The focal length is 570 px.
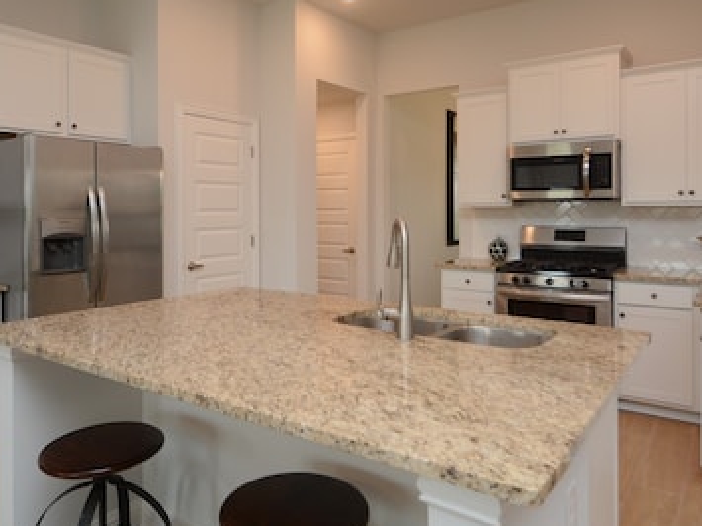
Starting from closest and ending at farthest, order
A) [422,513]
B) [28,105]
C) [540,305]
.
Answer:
[422,513] → [28,105] → [540,305]

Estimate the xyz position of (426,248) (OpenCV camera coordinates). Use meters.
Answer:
(0.80, -0.18, 6.17)

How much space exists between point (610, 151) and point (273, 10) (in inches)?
108

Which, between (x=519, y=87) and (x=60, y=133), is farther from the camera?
(x=519, y=87)

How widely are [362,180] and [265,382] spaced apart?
13.5ft

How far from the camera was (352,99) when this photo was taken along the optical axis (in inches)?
215

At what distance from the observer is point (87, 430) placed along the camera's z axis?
1.92 metres

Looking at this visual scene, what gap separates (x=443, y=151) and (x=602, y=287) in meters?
2.92

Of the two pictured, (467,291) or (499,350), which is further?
(467,291)

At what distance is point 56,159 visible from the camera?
3.12 meters

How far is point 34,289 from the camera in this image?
3.07 meters

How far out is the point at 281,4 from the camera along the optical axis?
4366 millimetres

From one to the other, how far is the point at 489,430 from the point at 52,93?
3477 millimetres

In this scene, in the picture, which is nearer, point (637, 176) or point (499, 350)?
point (499, 350)

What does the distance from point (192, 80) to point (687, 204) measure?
11.4 ft

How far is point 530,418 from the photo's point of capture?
114 centimetres

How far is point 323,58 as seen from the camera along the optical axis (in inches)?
183

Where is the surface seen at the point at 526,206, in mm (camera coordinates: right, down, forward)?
(1413, -469, 4606)

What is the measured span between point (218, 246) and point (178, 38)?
1529mm

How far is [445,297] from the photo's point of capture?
14.6 ft

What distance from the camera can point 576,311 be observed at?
3843 mm

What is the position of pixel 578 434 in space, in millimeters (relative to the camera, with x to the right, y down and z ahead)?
(410, 305, 1072)

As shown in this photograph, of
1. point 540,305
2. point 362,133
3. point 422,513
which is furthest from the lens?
point 362,133
